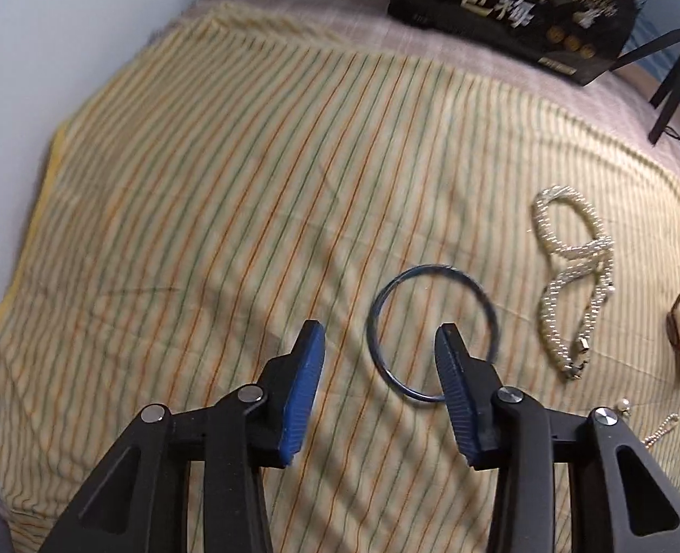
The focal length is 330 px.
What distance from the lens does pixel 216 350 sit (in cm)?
15.4

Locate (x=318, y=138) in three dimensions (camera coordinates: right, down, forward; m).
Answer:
(-0.014, -0.081, 0.186)

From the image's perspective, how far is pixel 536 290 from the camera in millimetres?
175

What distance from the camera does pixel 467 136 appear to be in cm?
20.1

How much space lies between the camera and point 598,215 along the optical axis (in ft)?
0.644

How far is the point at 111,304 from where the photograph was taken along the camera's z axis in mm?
154

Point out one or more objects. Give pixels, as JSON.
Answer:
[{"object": "bed", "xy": [24, 257]}, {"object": "thick pearl necklace", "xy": [573, 284]}, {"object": "thin dark bangle", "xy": [433, 333]}]

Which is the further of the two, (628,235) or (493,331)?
(628,235)

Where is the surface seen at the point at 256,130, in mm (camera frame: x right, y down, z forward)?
(-52, -87, 183)

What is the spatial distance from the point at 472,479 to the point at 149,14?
0.418 meters

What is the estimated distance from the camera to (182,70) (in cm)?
19.3

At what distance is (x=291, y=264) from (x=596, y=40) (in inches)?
13.66

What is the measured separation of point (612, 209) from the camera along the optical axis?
199 mm

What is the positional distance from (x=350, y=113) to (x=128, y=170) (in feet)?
0.479

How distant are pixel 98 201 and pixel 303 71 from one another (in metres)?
0.163

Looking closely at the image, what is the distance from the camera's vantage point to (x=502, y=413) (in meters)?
0.069

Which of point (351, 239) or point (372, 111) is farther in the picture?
point (372, 111)

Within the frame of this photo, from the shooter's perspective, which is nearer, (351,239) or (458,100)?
(351,239)
